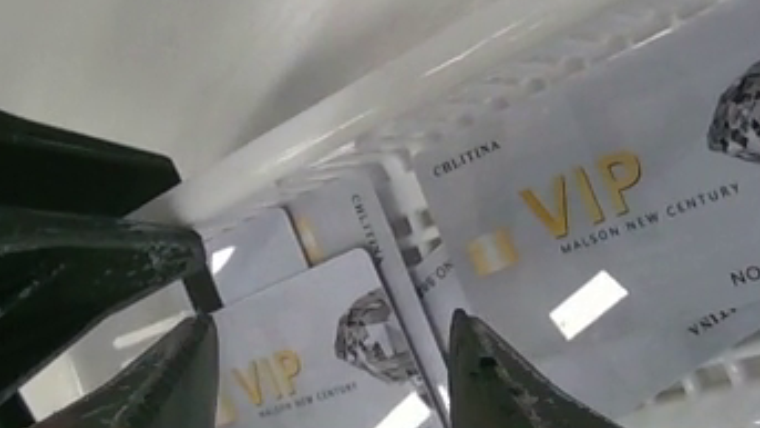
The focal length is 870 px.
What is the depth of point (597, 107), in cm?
17.4
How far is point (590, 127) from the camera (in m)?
0.176
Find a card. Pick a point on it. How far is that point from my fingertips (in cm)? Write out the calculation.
Where the fingertips would meet: at (332, 334), depth ≈ 14.9 cm
Card: at (681, 187), depth ≈ 16.7 cm
Ahead = object depth - fingertip depth = 16.7 - 14.9 = 1.8 cm
Right of the fingertips ≈ 6.7 cm
Down from the fingertips ≈ -2.6 cm
Distance = sqrt(ahead^2 + right^2 + down^2) = sqrt(1.8^2 + 6.7^2 + (-2.6)^2) = 7.4 cm
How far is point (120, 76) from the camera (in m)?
0.266
